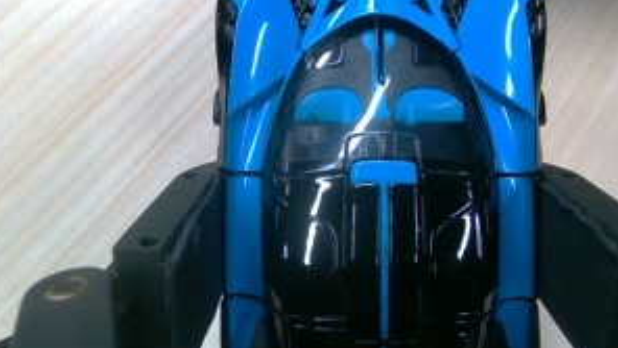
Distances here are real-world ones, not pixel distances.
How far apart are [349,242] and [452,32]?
4.2cm

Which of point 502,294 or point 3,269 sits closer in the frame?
point 502,294

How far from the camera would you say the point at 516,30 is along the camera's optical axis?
80mm

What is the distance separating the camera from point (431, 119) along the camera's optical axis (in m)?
0.077

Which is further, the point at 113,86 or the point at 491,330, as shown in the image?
the point at 113,86

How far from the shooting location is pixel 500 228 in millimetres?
77

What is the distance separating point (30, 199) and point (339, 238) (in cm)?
11.7

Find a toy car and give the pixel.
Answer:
(378, 153)

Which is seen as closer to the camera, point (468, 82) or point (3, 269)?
point (468, 82)

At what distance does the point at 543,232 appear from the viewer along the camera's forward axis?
0.077m

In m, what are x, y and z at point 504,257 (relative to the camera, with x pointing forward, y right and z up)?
(0.077, 0.034, -0.014)

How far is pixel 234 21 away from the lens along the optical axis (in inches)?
3.34

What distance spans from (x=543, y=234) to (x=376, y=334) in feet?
0.113

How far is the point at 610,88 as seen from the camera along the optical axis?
0.487 ft

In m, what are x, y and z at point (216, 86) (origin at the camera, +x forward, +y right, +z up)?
(0.154, -0.031, 0.030)

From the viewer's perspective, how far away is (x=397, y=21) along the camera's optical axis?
0.080m

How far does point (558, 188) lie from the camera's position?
0.075 meters
